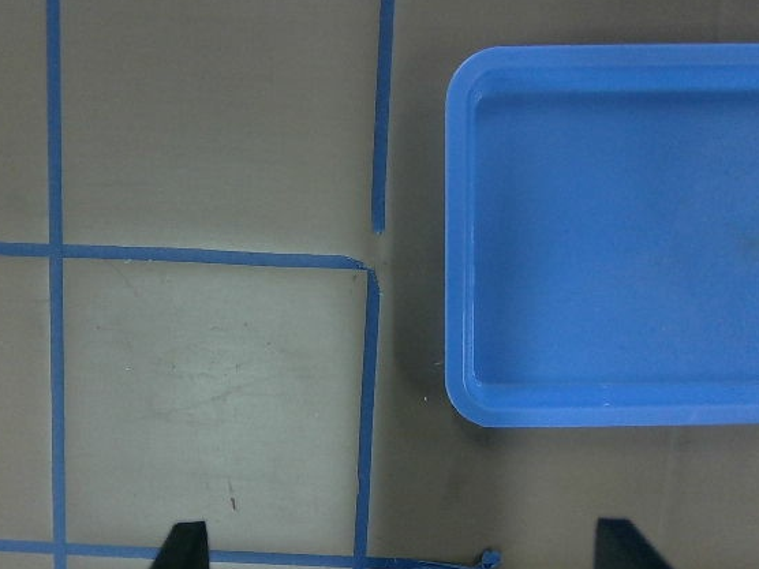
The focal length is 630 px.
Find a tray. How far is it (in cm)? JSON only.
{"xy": [617, 173], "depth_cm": 46.6}
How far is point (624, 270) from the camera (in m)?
0.475
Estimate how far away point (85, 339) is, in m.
0.487
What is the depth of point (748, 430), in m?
0.491
